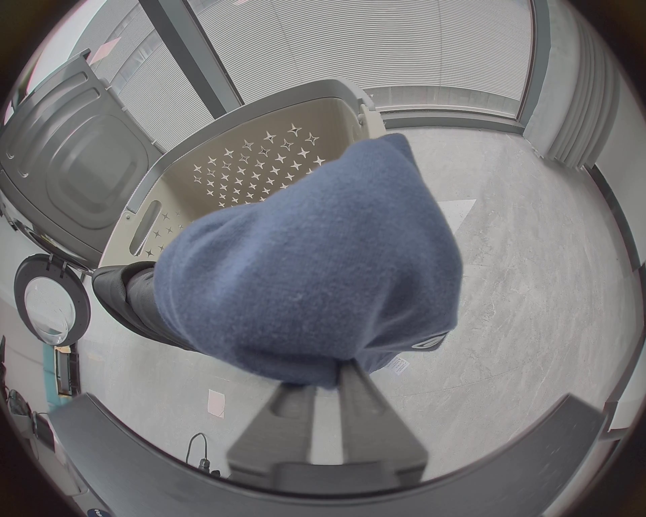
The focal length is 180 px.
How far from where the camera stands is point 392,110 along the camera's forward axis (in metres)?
0.621

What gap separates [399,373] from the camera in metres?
0.299

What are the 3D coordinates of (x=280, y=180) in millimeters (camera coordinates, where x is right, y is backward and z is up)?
(-79, -301, 143)

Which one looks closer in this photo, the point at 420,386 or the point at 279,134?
the point at 279,134

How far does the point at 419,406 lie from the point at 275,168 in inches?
20.89

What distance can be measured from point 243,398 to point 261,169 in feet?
1.705

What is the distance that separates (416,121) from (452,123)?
18.6 centimetres

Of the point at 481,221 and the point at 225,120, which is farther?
the point at 481,221

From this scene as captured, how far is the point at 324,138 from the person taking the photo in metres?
0.218

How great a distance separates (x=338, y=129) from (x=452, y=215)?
1.319 feet

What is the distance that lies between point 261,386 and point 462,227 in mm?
653

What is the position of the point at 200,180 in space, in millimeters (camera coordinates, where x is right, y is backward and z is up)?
(-243, -286, 155)

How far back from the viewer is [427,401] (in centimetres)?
25.7

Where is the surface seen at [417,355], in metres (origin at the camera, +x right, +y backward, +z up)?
(0.192, -0.303, -0.199)

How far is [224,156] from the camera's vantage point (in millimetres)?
248

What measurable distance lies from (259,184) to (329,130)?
0.173m

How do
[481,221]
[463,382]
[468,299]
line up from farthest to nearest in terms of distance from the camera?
[481,221]
[468,299]
[463,382]

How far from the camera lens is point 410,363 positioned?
0.302 metres

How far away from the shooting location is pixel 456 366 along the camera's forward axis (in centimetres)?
27.0

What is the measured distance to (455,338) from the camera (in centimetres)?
29.5

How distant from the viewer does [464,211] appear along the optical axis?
15.89 inches

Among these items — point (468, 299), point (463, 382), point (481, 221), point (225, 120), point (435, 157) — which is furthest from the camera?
point (435, 157)
